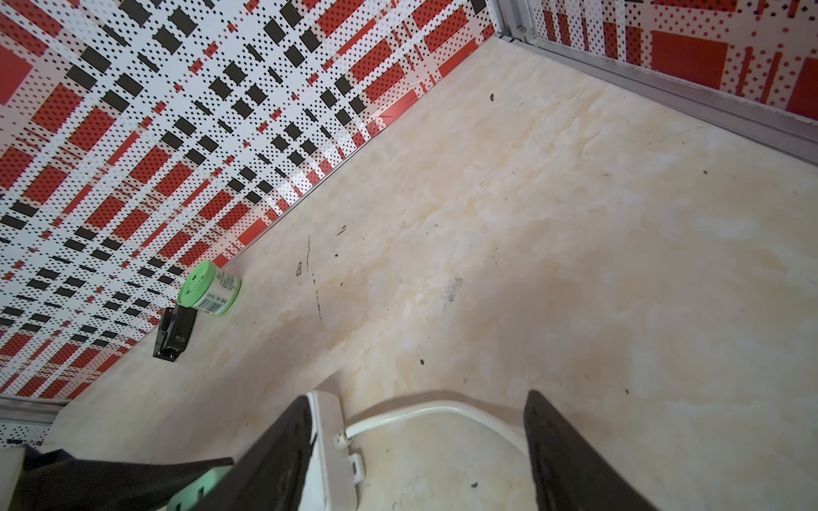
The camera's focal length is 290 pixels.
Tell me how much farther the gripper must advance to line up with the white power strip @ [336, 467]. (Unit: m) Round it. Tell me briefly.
0.05 metres along the approach axis.
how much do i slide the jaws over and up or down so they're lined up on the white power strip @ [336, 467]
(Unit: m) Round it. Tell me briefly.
Roughly 0.05 metres to the left and 0.12 metres down.
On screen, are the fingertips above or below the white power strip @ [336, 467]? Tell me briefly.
In the photo, the fingertips are above the white power strip @ [336, 467].
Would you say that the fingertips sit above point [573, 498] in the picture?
Yes.
